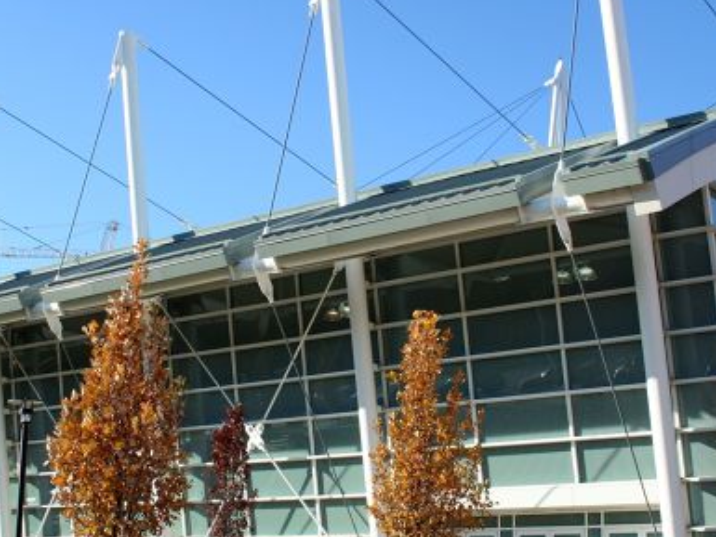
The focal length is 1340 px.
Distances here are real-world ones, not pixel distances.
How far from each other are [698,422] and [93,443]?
509 inches

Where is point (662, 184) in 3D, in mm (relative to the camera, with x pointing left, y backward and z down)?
(-5537, -24439, -1517)

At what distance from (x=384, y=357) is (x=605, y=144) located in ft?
23.0

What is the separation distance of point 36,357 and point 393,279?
13055 mm

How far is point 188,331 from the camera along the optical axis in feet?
113

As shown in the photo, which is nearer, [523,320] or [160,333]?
[160,333]

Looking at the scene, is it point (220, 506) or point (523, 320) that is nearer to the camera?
point (220, 506)

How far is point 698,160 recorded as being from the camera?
25838 mm

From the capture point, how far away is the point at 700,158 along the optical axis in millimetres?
25902

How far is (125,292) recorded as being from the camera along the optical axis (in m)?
21.8

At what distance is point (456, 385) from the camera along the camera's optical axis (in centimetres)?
2418

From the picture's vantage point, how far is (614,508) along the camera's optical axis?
2752 cm

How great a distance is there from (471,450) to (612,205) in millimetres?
5375

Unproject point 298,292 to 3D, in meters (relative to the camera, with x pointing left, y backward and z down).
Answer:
(1.43, -32.07, 0.58)

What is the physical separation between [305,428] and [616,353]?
8.18m

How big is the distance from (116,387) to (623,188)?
393 inches

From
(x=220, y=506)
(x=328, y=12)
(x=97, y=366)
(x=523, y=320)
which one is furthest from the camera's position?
(x=328, y=12)

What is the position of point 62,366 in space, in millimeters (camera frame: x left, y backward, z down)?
(8374, -37780, 2792)

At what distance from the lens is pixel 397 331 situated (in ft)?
99.9

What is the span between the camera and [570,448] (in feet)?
92.1

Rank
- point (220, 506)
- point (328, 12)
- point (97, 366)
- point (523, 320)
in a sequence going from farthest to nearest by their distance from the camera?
point (328, 12), point (523, 320), point (220, 506), point (97, 366)

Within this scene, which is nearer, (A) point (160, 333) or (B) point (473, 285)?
(A) point (160, 333)

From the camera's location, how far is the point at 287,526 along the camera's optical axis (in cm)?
3240
